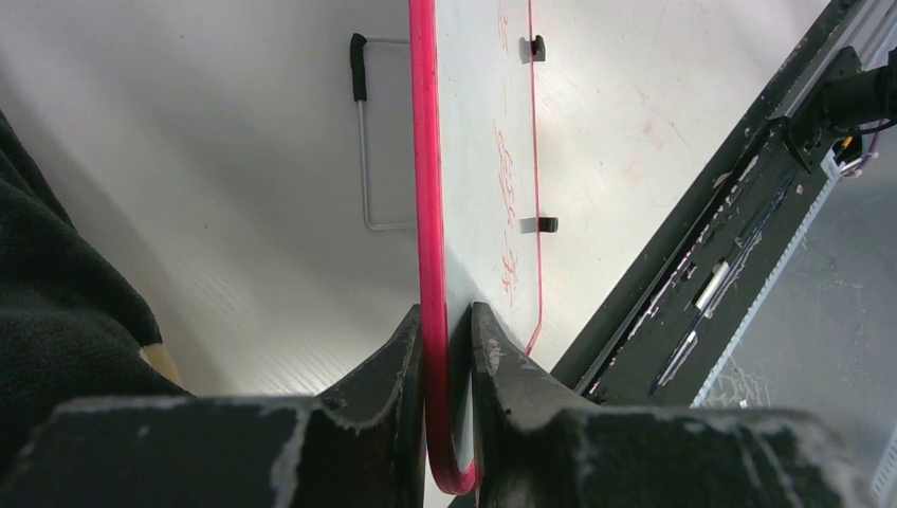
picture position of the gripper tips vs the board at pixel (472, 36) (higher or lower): Lower.
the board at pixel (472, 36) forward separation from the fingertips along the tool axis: 7.7 centimeters.
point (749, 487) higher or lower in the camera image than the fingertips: Lower.
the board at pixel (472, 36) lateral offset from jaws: 0.8 centimeters right.
